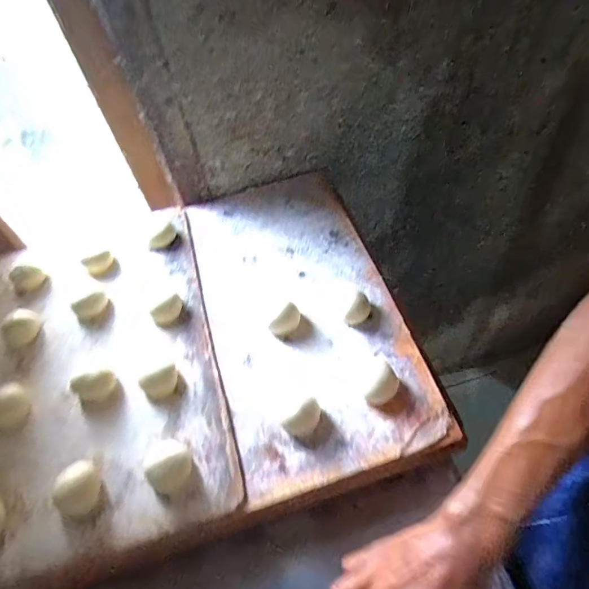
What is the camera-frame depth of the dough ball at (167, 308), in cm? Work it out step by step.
Edge pixels: (153, 321), (183, 301)
Real span across the line of sight ≈ 4.3 cm
Apparent span = √((183 - 153)² + (321 - 301)²) = 36 px
Focal length ≈ 440 px
Distance from the camera = focal length · real span / apparent span = 440 · 4.3 / 36 = 52.6 cm
